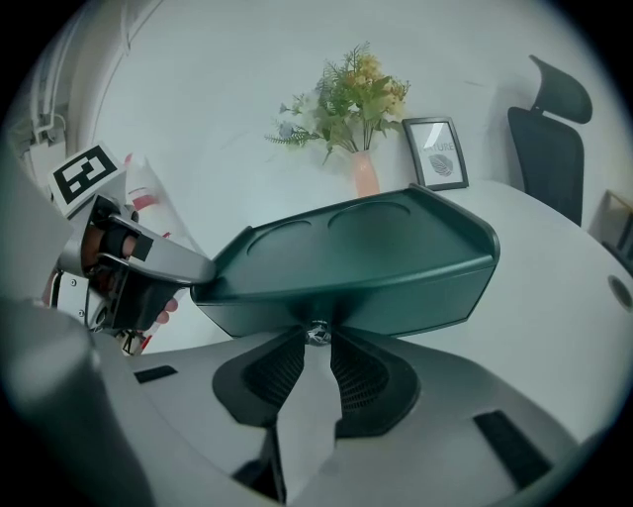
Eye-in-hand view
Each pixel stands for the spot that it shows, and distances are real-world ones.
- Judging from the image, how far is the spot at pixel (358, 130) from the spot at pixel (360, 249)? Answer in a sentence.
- The spot at pixel (360, 249) lies at a distance from the spot at pixel (358, 130) of about 31 cm.
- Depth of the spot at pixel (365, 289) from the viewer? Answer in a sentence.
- From where the picture was taken, the spot at pixel (365, 289) is about 9 cm away.
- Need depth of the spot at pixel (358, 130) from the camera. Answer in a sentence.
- The camera is separated from the spot at pixel (358, 130) by 27 cm.
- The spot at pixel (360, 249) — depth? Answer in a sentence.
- Relative to the camera, the spot at pixel (360, 249) sits at a depth of 12 cm.
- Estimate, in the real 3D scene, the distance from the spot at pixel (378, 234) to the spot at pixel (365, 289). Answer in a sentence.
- Taking depth into account, the spot at pixel (378, 234) and the spot at pixel (365, 289) are 6 cm apart.
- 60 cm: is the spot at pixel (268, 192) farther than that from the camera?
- no
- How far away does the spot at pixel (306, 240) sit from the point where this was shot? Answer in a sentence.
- Relative to the camera, the spot at pixel (306, 240) sits at a depth of 14 cm.
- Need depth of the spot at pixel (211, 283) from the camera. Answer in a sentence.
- From the viewpoint of this photo, the spot at pixel (211, 283) is 13 cm away.
